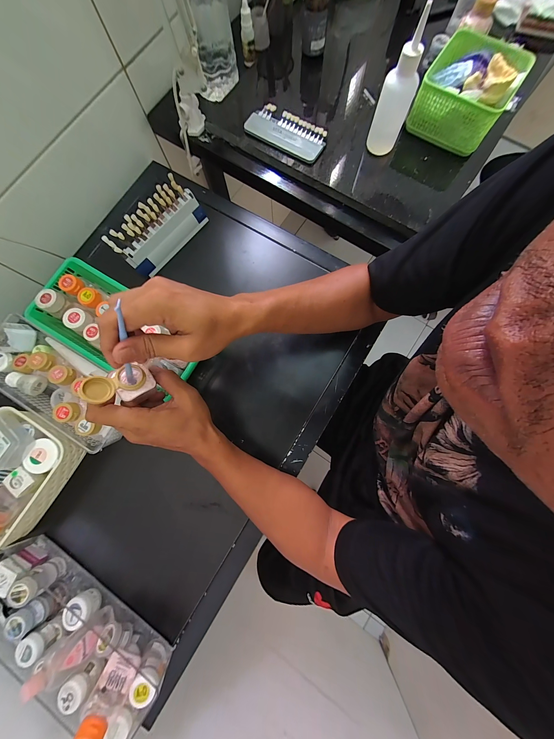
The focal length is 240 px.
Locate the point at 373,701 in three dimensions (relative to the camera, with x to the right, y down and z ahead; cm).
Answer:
(27.8, 96.1, 68.1)

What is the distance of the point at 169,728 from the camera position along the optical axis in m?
0.401

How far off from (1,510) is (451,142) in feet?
3.229

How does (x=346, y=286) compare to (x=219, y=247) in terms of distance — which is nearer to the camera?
(x=346, y=286)

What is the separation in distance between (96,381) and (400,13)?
89.4cm

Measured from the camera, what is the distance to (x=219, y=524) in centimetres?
53.5

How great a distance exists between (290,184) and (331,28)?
0.458 metres

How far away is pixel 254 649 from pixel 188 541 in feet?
1.330

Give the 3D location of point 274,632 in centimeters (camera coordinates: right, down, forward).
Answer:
(-0.9, 76.0, 68.0)

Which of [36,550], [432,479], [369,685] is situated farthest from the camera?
[369,685]

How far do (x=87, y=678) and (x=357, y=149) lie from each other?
0.922 meters

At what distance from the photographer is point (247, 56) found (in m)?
0.487

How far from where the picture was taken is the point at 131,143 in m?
0.513

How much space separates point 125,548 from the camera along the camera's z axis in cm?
43.7

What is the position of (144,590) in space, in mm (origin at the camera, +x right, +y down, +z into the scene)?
(-228, 380, 405)

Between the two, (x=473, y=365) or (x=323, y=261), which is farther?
(x=323, y=261)

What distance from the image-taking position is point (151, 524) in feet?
1.583

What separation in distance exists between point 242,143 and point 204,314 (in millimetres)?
439

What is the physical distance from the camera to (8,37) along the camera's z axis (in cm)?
55.2

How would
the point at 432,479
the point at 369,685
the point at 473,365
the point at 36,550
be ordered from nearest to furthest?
the point at 473,365
the point at 432,479
the point at 36,550
the point at 369,685

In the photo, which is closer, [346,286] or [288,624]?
[346,286]

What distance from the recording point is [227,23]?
0.411m

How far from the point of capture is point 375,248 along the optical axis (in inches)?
16.74
